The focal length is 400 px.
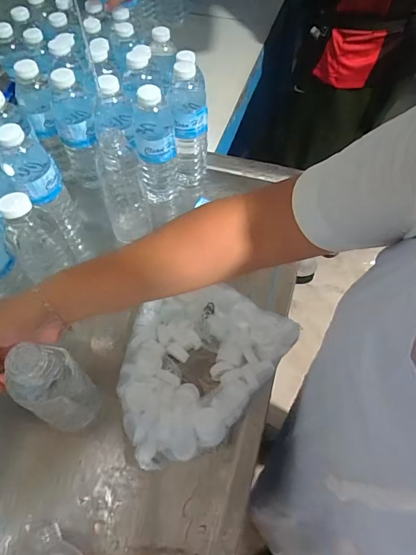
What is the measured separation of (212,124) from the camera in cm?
119.2

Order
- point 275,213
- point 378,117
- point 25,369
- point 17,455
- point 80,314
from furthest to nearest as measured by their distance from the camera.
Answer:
point 378,117, point 17,455, point 80,314, point 275,213, point 25,369

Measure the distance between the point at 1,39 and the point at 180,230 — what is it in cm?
58.5

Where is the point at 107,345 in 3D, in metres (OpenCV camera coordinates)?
(-0.143, 0.095, 0.576)

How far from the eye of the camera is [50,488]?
530 mm

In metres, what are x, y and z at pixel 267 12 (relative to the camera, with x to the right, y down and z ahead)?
(0.184, -0.828, 1.175)

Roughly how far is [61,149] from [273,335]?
441 millimetres

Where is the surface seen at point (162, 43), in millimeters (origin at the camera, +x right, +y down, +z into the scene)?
(-80, -415, 671)

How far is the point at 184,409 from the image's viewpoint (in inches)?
19.10

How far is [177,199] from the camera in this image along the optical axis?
0.678 metres

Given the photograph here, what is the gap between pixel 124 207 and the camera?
61.7 cm

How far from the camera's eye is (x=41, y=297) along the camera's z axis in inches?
15.66

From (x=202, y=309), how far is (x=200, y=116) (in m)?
0.289

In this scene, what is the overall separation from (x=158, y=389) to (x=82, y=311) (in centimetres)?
15.0

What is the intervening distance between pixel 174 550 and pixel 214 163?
569 millimetres

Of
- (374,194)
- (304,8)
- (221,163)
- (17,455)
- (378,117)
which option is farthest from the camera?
(378,117)

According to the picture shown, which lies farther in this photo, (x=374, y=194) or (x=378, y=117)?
(x=378, y=117)

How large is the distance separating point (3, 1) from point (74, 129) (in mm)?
362

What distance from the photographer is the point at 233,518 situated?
0.461 meters

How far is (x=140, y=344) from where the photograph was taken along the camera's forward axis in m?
0.530

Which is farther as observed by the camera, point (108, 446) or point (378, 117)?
point (378, 117)

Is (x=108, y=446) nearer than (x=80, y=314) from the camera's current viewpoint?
No

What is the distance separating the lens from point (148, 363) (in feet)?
1.700
